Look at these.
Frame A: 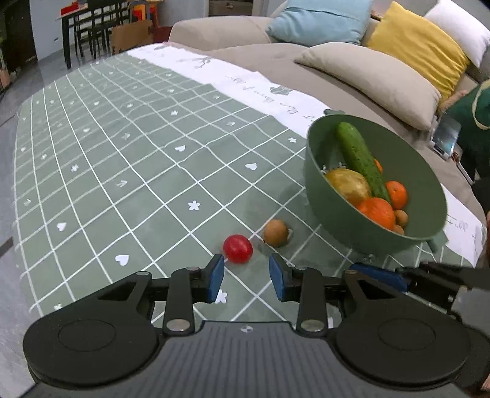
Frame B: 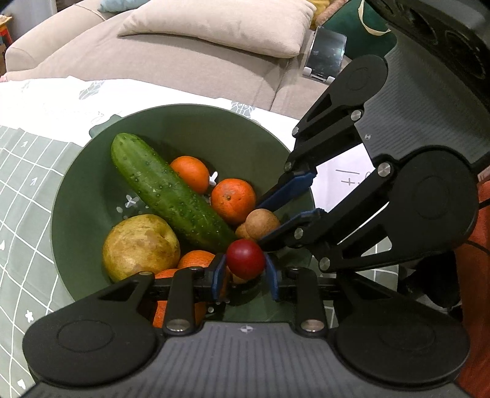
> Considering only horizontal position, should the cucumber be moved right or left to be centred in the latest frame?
right
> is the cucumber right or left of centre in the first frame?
right
